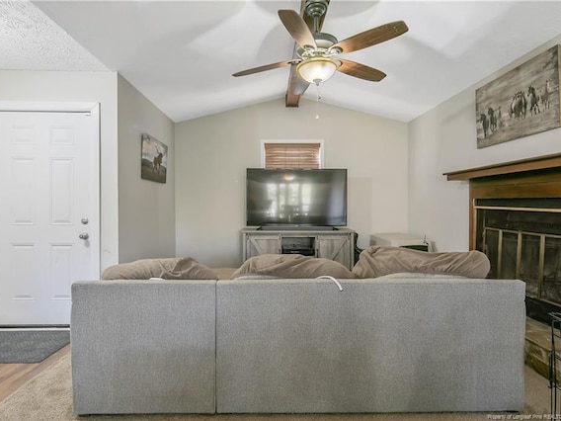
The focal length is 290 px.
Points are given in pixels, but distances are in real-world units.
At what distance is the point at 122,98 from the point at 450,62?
3.25m

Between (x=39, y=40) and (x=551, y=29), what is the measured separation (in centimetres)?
388

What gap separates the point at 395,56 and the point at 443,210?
2.02 meters

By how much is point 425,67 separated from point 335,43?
1569 mm

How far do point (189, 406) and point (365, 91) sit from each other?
12.9 feet

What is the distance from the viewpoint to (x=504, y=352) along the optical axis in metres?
1.53

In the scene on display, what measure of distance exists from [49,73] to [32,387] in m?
2.61

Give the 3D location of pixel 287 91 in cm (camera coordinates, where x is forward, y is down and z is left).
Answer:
(394, -163, -10)

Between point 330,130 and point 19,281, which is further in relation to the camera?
point 330,130

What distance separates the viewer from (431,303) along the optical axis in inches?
59.6

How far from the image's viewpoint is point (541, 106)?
234 centimetres

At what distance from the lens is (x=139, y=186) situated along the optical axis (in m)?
3.21

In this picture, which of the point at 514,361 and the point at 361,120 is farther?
the point at 361,120

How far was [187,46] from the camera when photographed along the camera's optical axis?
254 centimetres

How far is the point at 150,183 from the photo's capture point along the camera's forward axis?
11.7 feet

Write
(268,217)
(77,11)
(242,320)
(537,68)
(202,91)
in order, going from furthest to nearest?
(268,217) → (202,91) → (537,68) → (77,11) → (242,320)

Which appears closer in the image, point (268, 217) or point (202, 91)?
point (202, 91)

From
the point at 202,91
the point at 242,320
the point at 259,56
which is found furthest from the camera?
the point at 202,91

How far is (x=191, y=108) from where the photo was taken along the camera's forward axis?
4130 mm

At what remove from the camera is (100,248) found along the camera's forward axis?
105 inches

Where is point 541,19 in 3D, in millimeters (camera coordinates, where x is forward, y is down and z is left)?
(2090, -1373, -1875)

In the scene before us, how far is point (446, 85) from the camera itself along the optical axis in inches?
132

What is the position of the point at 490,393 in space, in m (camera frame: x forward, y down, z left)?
(1.54, 0.98, -1.12)
